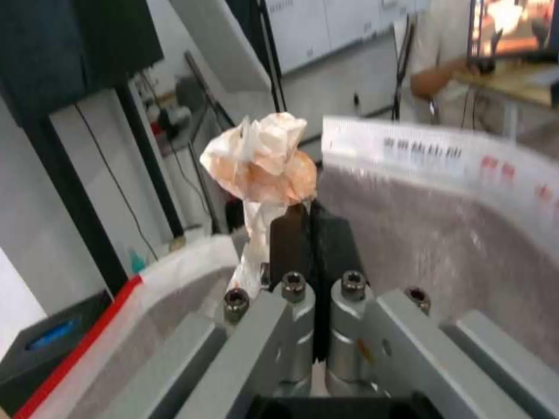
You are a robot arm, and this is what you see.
**Question:** am i right that the crumpled white tissue at <265, 160> is further from camera than pixel <89, 402>
**Answer:** no

**Question:** What depth would a depth sensor at the camera report for pixel <328, 97>? Round it.
**Answer:** about 274 cm

**Question:** At what distance from the camera does pixel <318, 84> appear? Round it.
**Answer:** about 268 cm

**Question:** What's the 3D distance pixel <139, 27> to pixel <318, 84>? Round it.
**Answer:** about 182 cm

